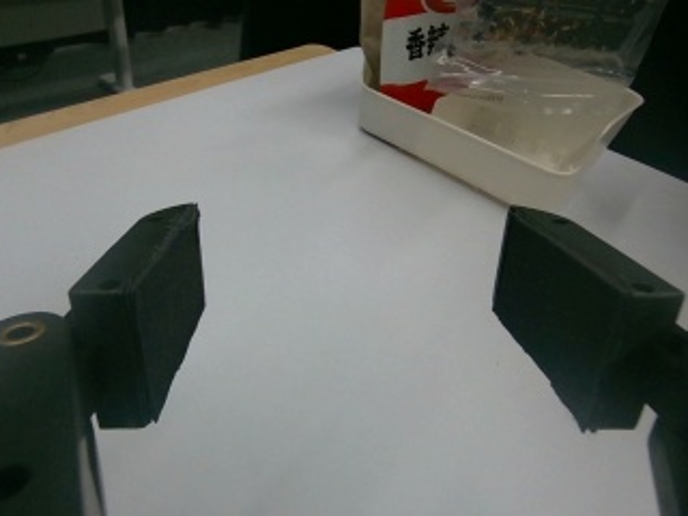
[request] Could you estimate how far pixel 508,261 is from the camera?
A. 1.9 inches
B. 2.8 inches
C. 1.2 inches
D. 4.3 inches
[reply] D
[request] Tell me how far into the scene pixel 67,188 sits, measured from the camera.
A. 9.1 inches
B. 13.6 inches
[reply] B
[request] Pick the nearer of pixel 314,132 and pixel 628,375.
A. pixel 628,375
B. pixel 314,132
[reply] A
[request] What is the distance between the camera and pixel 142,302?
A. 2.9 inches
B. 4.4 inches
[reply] A
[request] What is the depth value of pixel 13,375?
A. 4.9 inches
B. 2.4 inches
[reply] B
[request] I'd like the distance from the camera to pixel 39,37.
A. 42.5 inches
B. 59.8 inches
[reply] B
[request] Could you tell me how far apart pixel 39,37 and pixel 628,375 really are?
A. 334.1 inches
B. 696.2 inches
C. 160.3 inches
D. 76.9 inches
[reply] D
